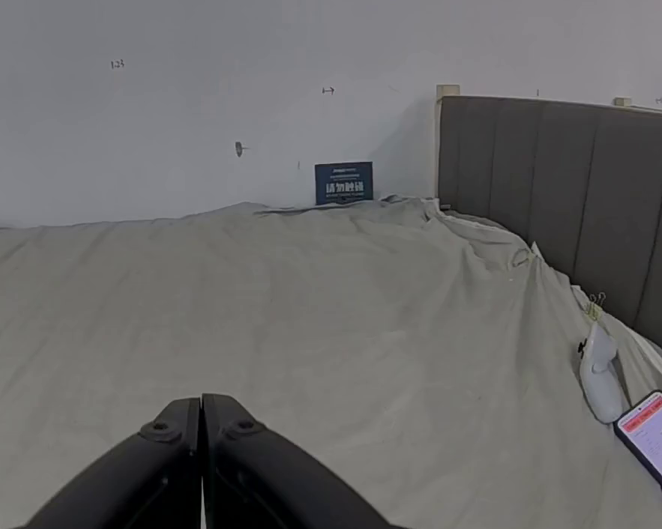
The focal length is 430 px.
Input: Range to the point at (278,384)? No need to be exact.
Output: 48cm or so.
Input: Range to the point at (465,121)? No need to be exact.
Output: 99cm or so.
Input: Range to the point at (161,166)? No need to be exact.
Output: 115cm or so.
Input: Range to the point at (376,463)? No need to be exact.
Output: 39cm or so.
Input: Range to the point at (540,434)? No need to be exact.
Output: 40cm or so.
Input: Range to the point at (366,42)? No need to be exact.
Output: 113cm or so.
